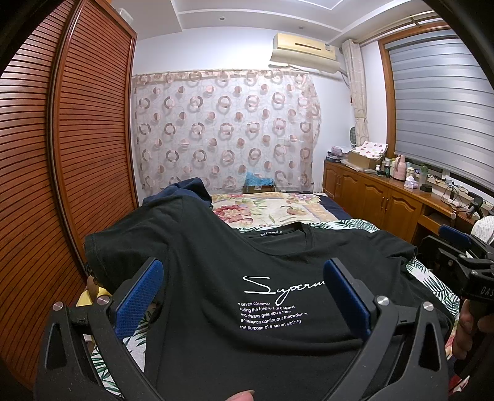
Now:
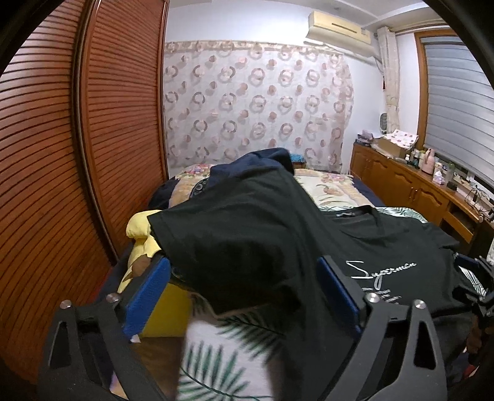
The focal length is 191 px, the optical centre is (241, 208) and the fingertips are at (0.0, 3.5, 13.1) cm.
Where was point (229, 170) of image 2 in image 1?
[150, 201]
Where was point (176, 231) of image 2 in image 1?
[97, 247]
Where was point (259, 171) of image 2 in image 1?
[165, 200]
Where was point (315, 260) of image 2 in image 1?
[193, 273]
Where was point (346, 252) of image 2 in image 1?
[252, 269]
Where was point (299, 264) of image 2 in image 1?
[167, 278]
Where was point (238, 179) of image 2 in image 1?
[147, 207]
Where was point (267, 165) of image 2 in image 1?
[175, 195]
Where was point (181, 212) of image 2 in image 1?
[106, 234]
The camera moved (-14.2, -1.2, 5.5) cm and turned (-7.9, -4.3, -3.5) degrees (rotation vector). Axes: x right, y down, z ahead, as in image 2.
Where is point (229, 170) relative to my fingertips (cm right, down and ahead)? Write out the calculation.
In image 1: (150, 201)
Lens distortion: too large to triangulate
Depth by eye: about 33.1 cm
Right of the camera = (x - centre x) * depth / focal length = (229 - 241) * 33.1 / 191 = -2.1 cm
Down from the camera = (y - centre y) * depth / focal length = (170 - 208) * 33.1 / 191 = -6.6 cm
Offset = (right, down, depth) - fingertips = (-2.1, -6.6, 33.1) - (0.0, 3.5, 13.1) = (-2.1, -10.1, 20.0) cm
Is that point where the fingertips would close? no
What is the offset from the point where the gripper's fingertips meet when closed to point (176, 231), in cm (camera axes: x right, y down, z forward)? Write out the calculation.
In image 1: (97, 247)
Lens distortion: too large to triangulate
Depth by eye: about 20.7 cm
Right of the camera: about -7.5 cm
Down from the camera: about 2.7 cm
Offset = (right, down, depth) - fingertips = (-7.5, 2.7, 20.7) - (0.0, 3.5, 13.1) = (-7.5, -0.8, 7.6) cm
Is that point where the fingertips would close? no
